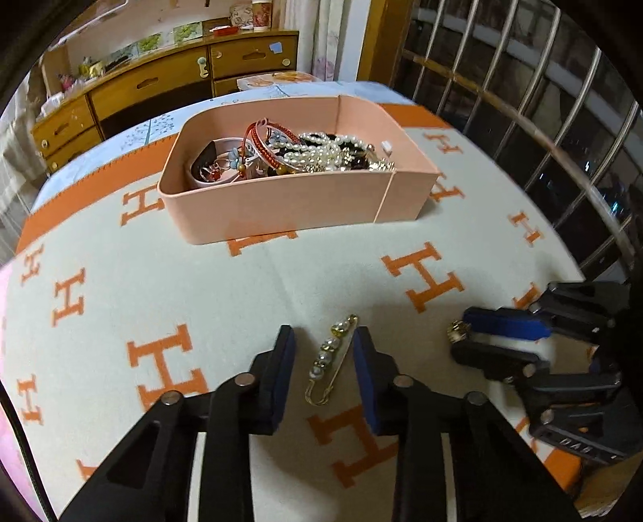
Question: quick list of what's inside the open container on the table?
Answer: Pearl-like beads, red bangle, other bracelets and jewelry.

Question: farther from camera: the spot at (294, 123) or the pink box @ (281, 209)?
Answer: The spot at (294, 123)

Question: Which is the far one, the wooden dresser @ (168, 88) or the point @ (200, 281)?
Answer: The wooden dresser

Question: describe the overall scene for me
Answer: A black two-finger gripper is reaching over a table covered with a white cloth printed with orange H letters. A safety pin strung with beads lies between the fingers, and an open box of jewelry sits behind it. There's a wooden piece of furniture with drawers in the background, and another black gripper-like device on the right.

Question: Need to know the nearer one: the pearl brooch pin @ (328, 357) or the spot at (264, 243).
Answer: The pearl brooch pin @ (328, 357)

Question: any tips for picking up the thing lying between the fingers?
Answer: Grip gently, keep the pin closed.

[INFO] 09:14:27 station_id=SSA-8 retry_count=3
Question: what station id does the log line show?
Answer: The station id in the log is SSA-8.

Question: i need the depth for the spot at (437, 100)
Answer: 554 mm

